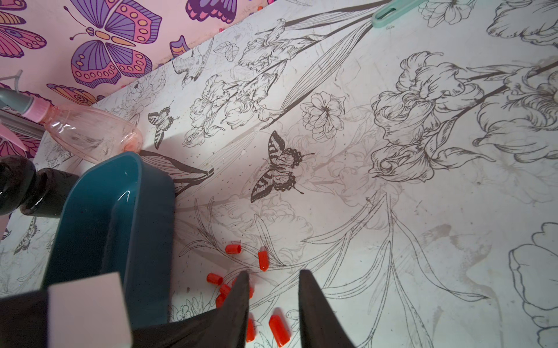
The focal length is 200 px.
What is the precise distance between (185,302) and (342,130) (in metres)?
0.27

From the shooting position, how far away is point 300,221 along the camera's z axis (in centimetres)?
21.0

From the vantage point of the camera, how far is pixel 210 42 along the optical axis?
39.1 cm

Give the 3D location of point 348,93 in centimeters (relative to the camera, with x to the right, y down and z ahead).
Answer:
(8.9, -8.6, 23.5)

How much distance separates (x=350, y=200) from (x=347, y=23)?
0.23 metres

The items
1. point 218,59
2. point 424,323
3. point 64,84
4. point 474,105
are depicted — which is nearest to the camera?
point 424,323

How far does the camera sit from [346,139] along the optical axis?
21.9 centimetres

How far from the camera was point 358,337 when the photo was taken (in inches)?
6.37

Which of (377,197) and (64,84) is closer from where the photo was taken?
(377,197)

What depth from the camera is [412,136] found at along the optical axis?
7.60 inches

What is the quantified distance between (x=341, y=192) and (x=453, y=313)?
0.378ft

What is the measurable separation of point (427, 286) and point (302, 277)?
0.424ft

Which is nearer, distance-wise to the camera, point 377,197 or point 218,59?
point 377,197

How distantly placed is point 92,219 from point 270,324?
30.8 cm

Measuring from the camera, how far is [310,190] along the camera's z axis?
0.22 meters

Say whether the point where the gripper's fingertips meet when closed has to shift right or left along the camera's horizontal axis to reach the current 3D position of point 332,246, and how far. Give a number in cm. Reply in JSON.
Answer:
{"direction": "right", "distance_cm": 5.7}

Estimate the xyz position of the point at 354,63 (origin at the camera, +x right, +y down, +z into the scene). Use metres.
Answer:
(0.101, -0.124, 0.244)

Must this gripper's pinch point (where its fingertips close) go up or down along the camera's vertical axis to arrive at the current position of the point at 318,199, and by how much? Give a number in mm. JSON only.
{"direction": "up", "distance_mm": 22}

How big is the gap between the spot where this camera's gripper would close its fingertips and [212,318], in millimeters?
88

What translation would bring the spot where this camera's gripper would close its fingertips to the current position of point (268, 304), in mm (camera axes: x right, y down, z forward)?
(-6, 75, 102)

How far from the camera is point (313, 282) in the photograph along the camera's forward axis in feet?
0.27

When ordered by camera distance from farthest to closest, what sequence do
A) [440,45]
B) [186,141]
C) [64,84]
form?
[64,84]
[186,141]
[440,45]

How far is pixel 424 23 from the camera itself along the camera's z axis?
0.23 m

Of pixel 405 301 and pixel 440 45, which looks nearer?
pixel 405 301

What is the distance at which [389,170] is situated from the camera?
0.19 m

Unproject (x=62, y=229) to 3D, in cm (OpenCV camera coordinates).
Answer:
(-29.3, 7.7, 27.1)

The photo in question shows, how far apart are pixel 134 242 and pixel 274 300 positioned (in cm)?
15.4
